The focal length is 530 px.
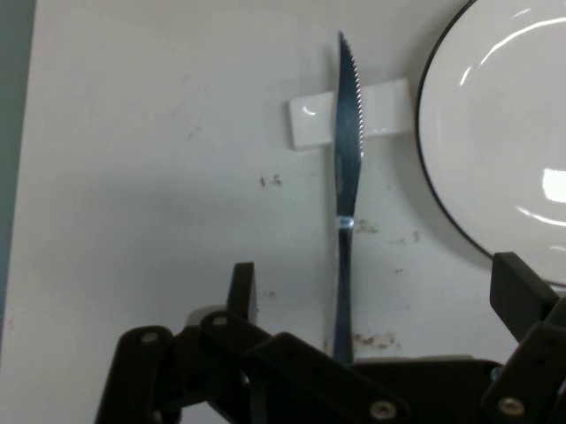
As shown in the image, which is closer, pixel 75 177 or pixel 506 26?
pixel 506 26

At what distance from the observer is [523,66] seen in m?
0.314

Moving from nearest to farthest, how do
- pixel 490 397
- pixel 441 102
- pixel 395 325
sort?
pixel 490 397 → pixel 441 102 → pixel 395 325

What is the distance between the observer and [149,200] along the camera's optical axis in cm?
35.3

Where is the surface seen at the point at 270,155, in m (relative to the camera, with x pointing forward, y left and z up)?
(0.342, 0.009, 0.036)

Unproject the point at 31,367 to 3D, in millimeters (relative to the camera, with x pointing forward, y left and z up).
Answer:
(364, 170, -105)

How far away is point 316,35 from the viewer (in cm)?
33.8

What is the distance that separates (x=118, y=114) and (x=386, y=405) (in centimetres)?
30.9

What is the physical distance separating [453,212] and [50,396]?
0.938 ft

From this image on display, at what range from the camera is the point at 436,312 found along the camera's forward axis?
326 mm

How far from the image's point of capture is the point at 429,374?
0.110m

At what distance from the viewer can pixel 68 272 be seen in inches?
14.18

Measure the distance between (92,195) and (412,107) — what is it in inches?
8.40

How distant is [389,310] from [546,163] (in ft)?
0.413

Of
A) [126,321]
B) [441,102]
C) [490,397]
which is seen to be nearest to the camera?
[490,397]

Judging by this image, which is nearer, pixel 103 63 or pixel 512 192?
pixel 512 192

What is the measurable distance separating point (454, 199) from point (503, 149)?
0.150 ft

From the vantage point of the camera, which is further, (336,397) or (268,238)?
(268,238)

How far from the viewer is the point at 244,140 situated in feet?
1.129

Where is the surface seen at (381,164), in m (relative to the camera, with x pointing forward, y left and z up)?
(0.331, -0.061, 0.029)

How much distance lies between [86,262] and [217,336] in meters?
0.259

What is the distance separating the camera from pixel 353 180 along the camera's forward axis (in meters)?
0.326

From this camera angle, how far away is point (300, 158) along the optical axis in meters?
0.339
